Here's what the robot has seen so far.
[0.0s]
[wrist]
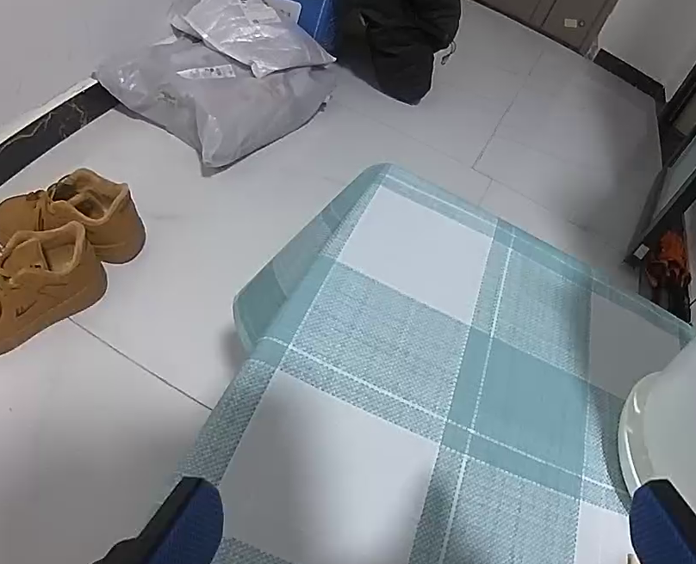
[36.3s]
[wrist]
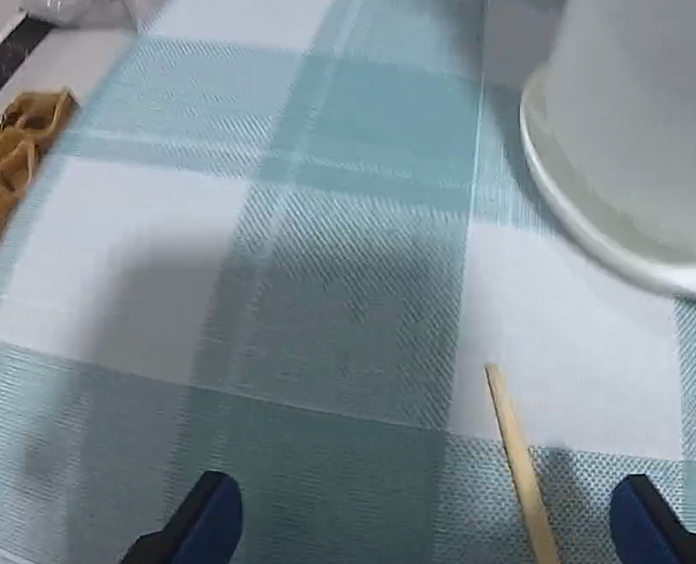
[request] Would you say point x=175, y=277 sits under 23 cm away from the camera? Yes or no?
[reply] yes
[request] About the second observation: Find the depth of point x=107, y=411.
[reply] 13.7 cm
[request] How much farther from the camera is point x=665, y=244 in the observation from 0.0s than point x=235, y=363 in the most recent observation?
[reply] 88.5 cm
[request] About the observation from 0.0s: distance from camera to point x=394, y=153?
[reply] 110.9 cm
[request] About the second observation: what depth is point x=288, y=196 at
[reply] 17.1 cm
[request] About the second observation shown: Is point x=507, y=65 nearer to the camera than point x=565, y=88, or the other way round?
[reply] point x=565, y=88
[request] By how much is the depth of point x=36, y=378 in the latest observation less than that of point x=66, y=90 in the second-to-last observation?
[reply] 73.0 cm
